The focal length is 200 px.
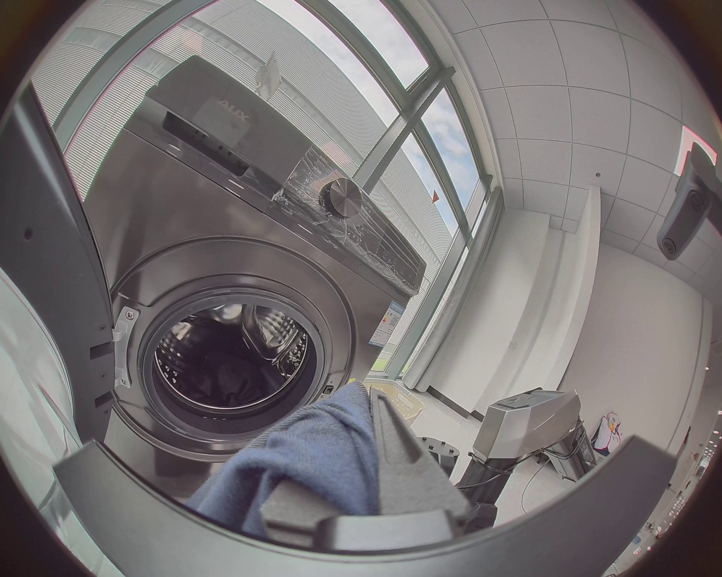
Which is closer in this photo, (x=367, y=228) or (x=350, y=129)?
(x=367, y=228)

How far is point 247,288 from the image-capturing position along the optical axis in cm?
24.0

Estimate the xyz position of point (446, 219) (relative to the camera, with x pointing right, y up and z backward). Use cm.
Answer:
(92.3, 73.7, -193.8)

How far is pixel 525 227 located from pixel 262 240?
319.0 centimetres

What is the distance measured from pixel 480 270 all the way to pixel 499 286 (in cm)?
34.0

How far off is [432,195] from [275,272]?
1.778 meters

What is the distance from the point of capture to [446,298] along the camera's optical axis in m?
2.174

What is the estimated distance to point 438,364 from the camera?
90.67 inches

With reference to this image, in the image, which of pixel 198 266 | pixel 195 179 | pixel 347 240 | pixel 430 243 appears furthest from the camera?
pixel 430 243

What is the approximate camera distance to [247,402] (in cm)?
38.2

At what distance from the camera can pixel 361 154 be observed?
1118 millimetres

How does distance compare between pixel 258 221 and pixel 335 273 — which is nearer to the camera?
pixel 258 221

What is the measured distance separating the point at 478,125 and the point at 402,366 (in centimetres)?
275.4

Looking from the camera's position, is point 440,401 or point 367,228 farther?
point 440,401

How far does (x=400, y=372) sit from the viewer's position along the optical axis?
205.2 cm

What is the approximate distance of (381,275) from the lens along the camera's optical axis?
374mm

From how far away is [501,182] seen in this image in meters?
2.006

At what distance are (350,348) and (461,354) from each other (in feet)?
7.706

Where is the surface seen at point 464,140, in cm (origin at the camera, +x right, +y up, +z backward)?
(109.7, 156.9, -160.9)

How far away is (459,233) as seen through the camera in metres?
2.186

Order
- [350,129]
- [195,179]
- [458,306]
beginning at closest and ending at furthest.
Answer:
[195,179] < [350,129] < [458,306]

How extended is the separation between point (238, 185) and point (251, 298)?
14.4cm

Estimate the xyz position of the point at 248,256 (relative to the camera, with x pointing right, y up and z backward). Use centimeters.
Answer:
(-14.5, 4.1, -23.0)
